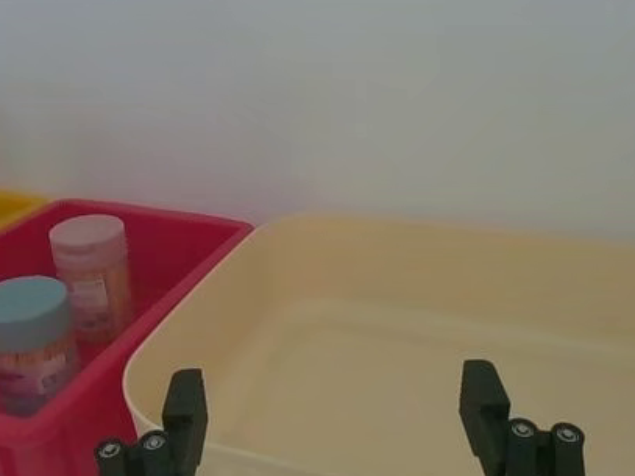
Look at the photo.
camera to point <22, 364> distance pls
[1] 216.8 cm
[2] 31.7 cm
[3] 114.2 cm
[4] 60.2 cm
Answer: [2] 31.7 cm
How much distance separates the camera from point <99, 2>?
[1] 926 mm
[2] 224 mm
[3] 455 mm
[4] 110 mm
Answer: [3] 455 mm
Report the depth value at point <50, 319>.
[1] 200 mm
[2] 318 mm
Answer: [2] 318 mm
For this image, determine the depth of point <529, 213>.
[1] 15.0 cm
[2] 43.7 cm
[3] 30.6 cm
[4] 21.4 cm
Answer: [2] 43.7 cm
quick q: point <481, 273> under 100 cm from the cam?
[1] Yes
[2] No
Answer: [1] Yes
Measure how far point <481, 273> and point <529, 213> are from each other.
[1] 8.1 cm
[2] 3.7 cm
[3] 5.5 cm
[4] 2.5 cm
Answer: [3] 5.5 cm
